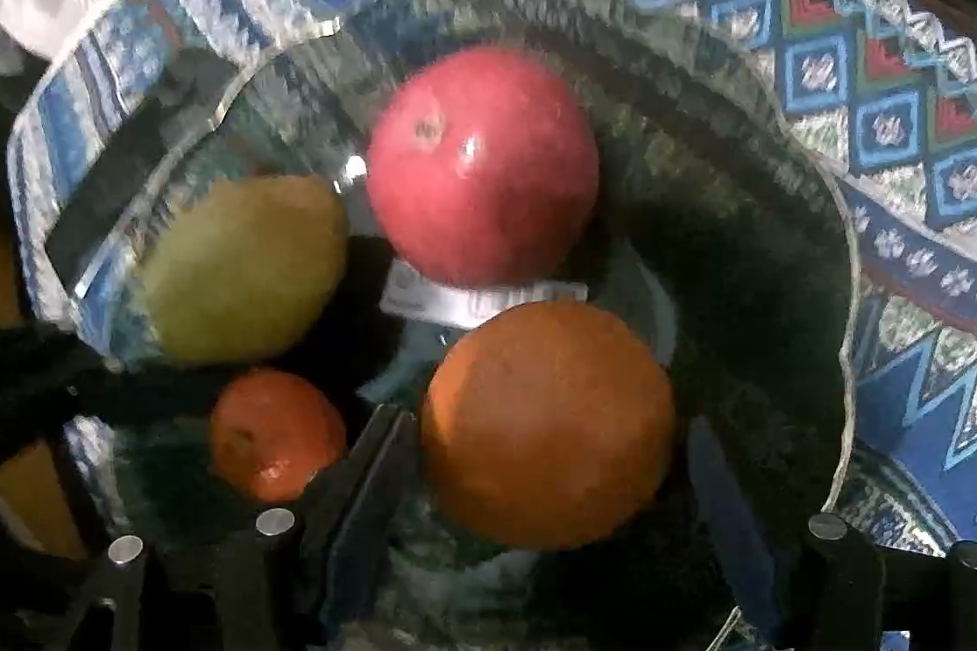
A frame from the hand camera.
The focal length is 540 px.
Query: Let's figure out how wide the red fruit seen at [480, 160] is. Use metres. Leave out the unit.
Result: 0.067
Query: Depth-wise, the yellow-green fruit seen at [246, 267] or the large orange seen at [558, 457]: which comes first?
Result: large orange
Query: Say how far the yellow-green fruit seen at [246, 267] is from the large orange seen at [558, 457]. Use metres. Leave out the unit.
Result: 0.116
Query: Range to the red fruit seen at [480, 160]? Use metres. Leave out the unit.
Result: 0.138
